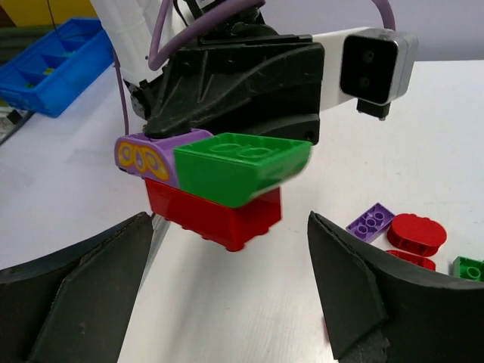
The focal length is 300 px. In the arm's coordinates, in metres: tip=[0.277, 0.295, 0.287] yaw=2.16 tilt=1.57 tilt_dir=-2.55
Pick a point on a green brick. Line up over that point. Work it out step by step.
Green brick: at (228, 169)
Where the gripper would land: (229, 218)
Offset right in the image ≈ 0.009 m
Offset up in the image ≈ -0.011 m (as if seen from straight overhead; perspective puts the point's pixel above the landing spot)
Image right, in the arm's axes = (cos(yaw), sin(yaw)) = (cos(2.16), sin(2.16)) = (-0.556, 0.831)
Image up, in the arm's axes = (-sin(yaw), cos(yaw)) = (-0.831, -0.556)
Move = offset right * image right + offset up * image up = 0.009 * (-0.556, 0.831) + (-0.011) * (-0.831, -0.556) = (0.004, 0.014) m
New position = tip + move = (0.277, 0.295) + (0.004, 0.014) = (0.281, 0.309) m
Length of the move = sqrt(0.004^2 + 0.014^2) = 0.015 m
Already lined up (within 0.02 m)? 0.015 < 0.02, so yes
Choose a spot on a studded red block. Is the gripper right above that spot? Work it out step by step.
Studded red block: at (222, 224)
Where the gripper would land: (229, 218)
Offset right in the image ≈ 0.001 m
Offset up in the image ≈ -0.018 m
Image right, in the arm's axes = (cos(yaw), sin(yaw)) = (cos(2.16), sin(2.16)) = (-0.556, 0.831)
Image up, in the arm's axes = (-sin(yaw), cos(yaw)) = (-0.831, -0.556)
Move = offset right * image right + offset up * image up = 0.001 * (-0.556, 0.831) + (-0.018) * (-0.831, -0.556) = (0.014, 0.011) m
New position = tip + move = (0.277, 0.295) + (0.014, 0.011) = (0.291, 0.306) m
Length of the move = sqrt(0.014^2 + 0.011^2) = 0.018 m
Lined up (within 0.02 m)? 0.018 < 0.02, so yes
